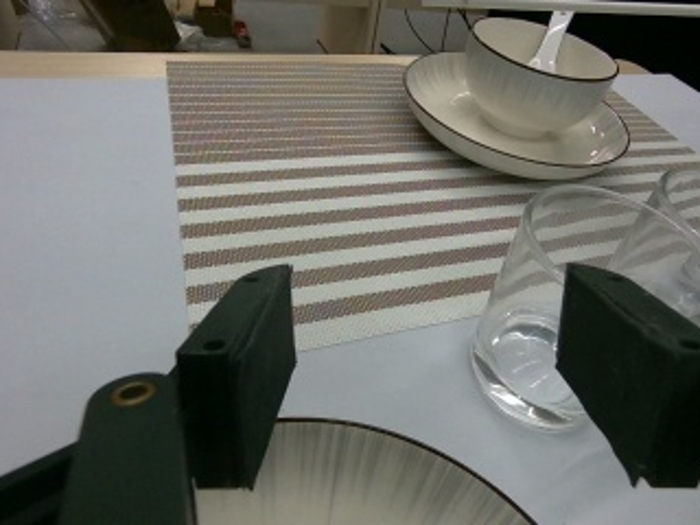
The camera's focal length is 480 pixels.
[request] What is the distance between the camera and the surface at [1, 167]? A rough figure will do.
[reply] 28 cm
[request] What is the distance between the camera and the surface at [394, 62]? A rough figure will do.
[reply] 47 cm
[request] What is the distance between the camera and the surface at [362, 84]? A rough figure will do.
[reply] 42 cm
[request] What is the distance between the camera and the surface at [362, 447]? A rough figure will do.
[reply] 15 cm
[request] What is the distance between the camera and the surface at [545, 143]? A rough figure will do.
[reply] 37 cm
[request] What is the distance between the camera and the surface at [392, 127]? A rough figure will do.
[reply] 37 cm
